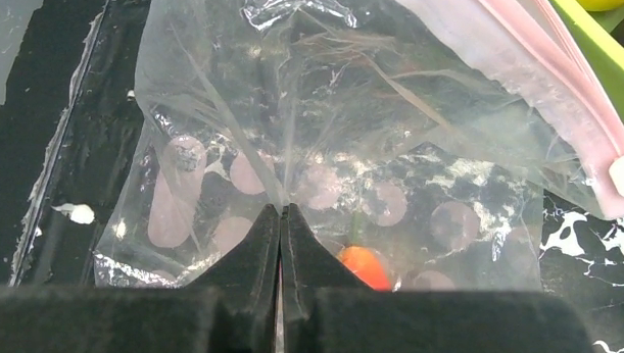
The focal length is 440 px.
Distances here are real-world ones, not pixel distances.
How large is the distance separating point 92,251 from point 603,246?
12.77 inches

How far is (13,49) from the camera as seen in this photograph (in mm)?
315

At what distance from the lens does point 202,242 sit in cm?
28.4

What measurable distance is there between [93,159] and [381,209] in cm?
19.9

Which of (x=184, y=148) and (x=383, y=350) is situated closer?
(x=383, y=350)

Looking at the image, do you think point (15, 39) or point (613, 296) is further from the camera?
point (15, 39)

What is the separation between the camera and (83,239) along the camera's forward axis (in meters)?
0.288

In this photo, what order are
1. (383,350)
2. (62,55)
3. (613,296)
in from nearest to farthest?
(383,350) < (613,296) < (62,55)

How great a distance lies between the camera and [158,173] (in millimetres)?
297

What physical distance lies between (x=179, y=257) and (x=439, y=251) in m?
0.164

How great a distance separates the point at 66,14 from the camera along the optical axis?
12.66 inches

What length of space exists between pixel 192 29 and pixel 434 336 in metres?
0.297

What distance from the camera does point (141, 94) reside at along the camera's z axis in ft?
1.012

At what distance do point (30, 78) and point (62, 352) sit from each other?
349 millimetres

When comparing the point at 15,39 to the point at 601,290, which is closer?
the point at 601,290

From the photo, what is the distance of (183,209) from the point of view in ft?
0.949

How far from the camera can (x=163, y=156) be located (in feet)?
0.977

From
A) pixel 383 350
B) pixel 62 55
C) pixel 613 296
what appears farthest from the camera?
pixel 62 55

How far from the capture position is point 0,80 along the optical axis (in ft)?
1.016

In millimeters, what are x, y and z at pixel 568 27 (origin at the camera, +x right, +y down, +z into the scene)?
(135, -79, 237)

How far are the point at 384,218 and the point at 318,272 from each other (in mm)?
195

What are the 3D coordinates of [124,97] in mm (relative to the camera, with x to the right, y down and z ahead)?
(-136, -57, 309)

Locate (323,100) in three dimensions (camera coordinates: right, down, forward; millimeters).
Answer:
(7, -49, 282)
